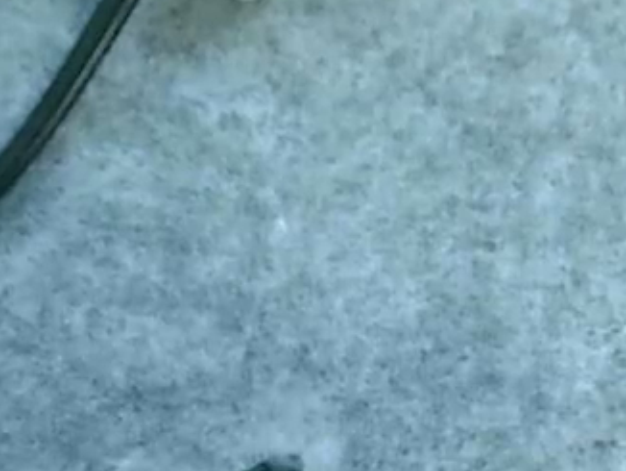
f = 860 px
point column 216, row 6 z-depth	146 mm
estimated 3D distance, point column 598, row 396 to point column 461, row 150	47 mm
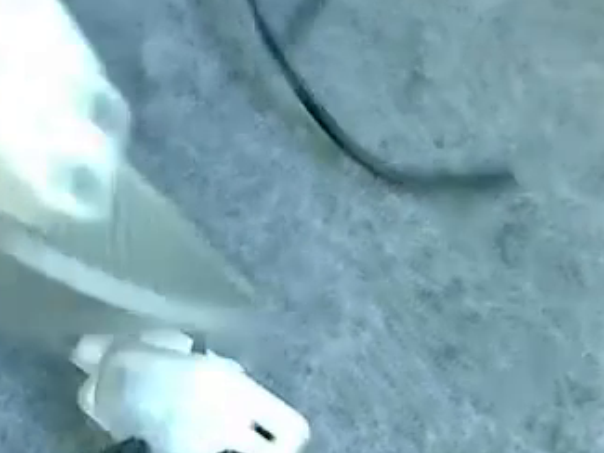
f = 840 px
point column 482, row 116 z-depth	241 mm
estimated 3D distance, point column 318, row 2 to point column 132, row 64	55 mm
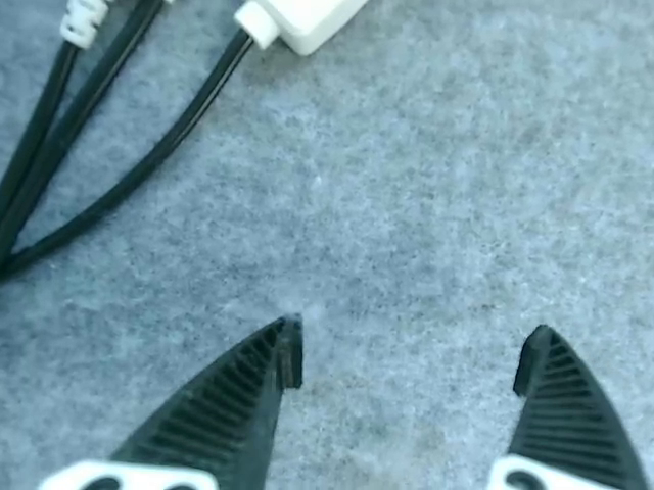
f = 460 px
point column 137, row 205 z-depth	132 mm
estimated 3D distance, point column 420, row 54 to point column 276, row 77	44 mm
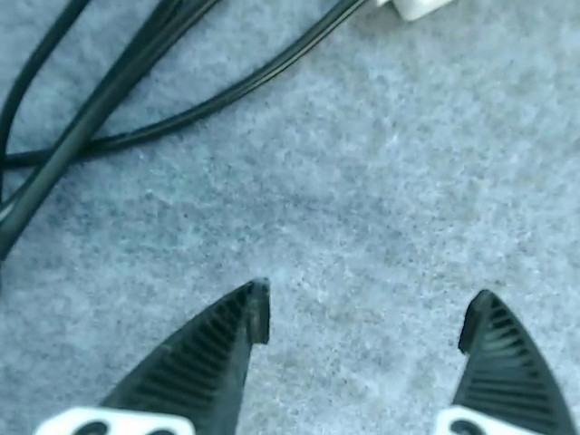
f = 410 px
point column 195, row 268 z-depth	132 mm
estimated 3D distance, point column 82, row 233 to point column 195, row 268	36 mm
